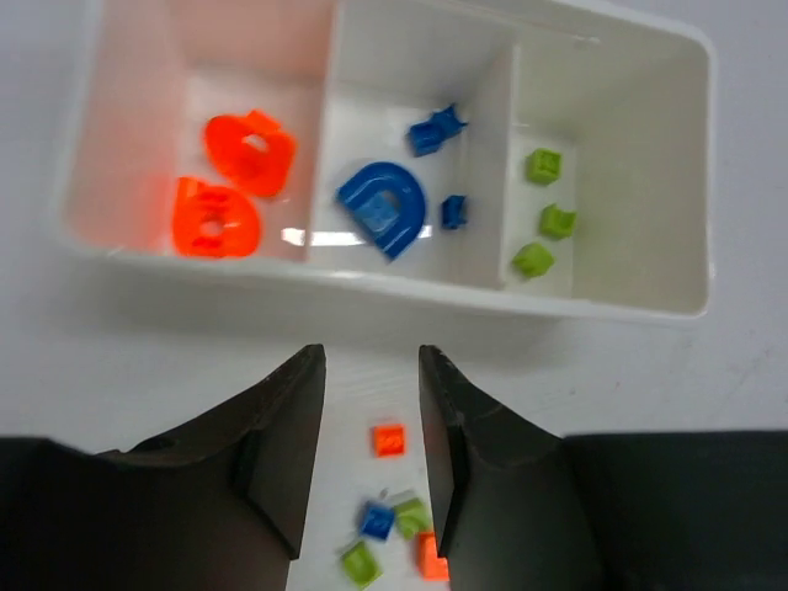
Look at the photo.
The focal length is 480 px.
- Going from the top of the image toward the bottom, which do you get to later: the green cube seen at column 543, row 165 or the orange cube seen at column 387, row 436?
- The orange cube
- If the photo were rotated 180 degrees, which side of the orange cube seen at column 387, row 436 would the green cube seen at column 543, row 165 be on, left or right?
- Left
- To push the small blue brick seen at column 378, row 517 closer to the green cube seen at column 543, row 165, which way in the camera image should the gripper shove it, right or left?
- Right
